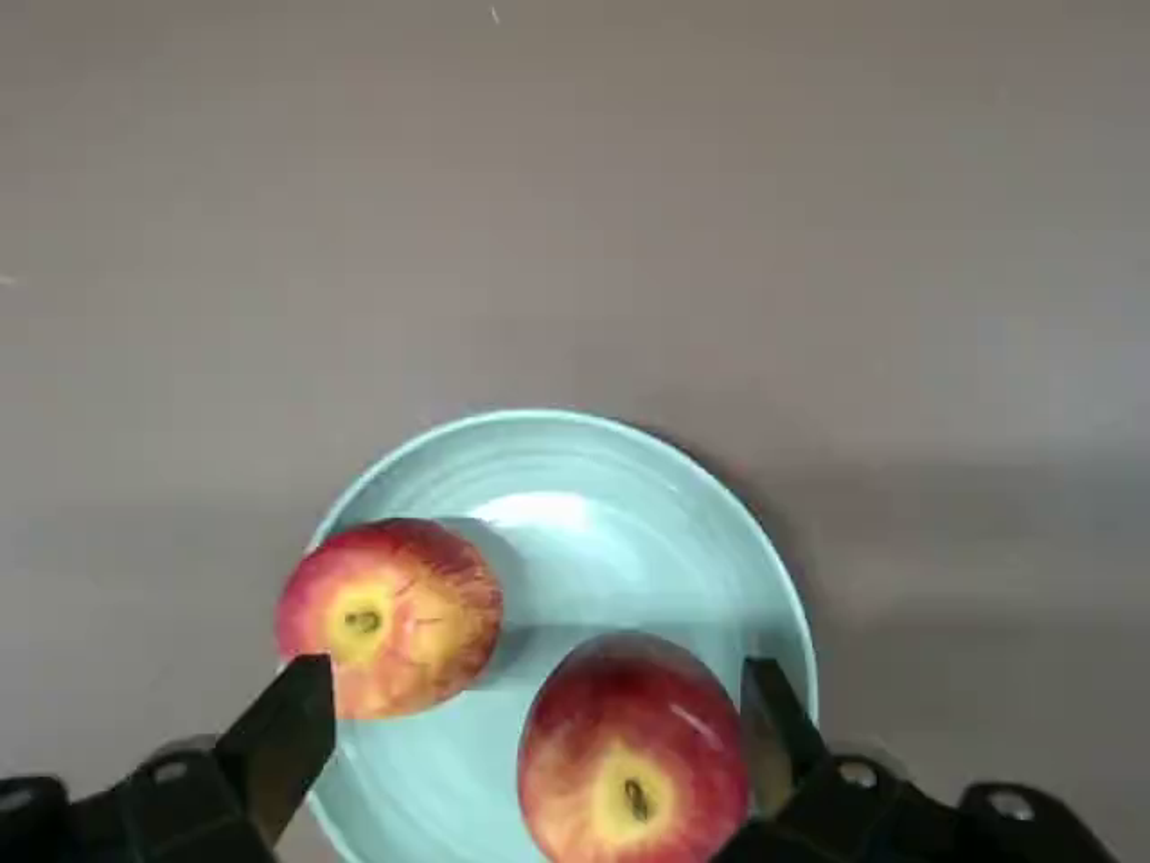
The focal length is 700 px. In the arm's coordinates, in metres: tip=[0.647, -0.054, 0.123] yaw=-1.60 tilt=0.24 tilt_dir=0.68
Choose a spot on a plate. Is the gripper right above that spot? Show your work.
Plate: at (604, 531)
Spot straight below the gripper: (609, 589)
Gap right in the picture ~ -0.002 m
Gap up in the picture ~ 0.022 m
Picture right, in the arm's axes = (cos(yaw), sin(yaw)) = (cos(-1.60), sin(-1.60)) = (-0.029, -1.000)
Picture up, in the arm's axes = (-sin(yaw), cos(yaw)) = (1.000, -0.029)
Move = gap right * picture right + gap up * picture up = -0.002 * (-0.029, -1.000) + 0.022 * (1.000, -0.029) = (0.022, 0.001) m
Goal = tip + move = (0.647, -0.054) + (0.022, 0.001) = (0.669, -0.053) m
Length of the move = sqrt(0.022**2 + 0.001**2) = 0.022 m
Lined up (within 0.02 m)? 0.022 >= 0.02, so no
